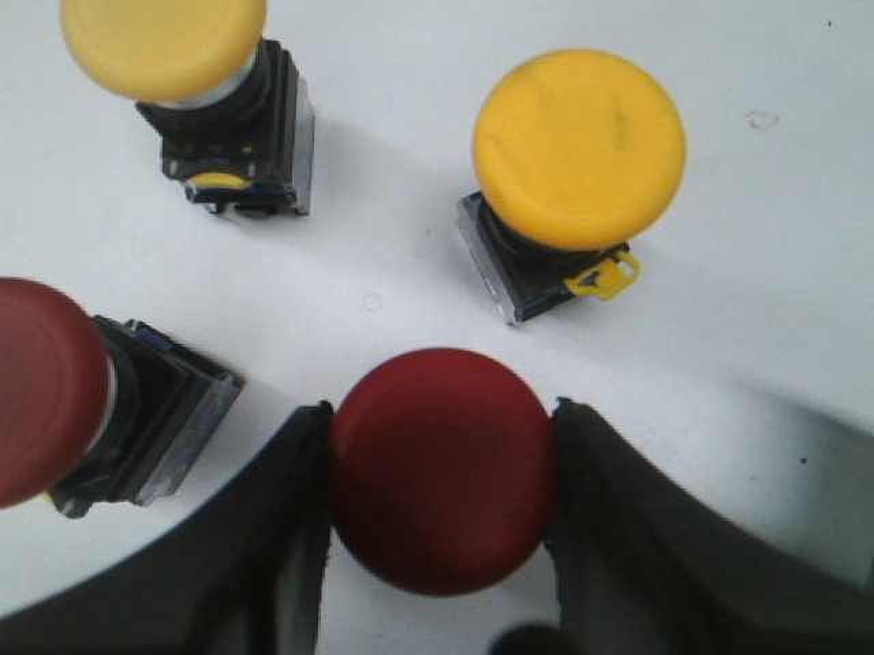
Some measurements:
<question>Looking at the picture, what's the actual width of the yellow button at (581, 142)?</question>
<answer>1.5 inches.</answer>
<question>How far should the jaws open to grab the red button at (444, 442)?</question>
<answer>1.5 inches.</answer>
<question>Work out how far the yellow button at (581, 142) is from the camera's viewpoint.</question>
<answer>4.7 inches.</answer>
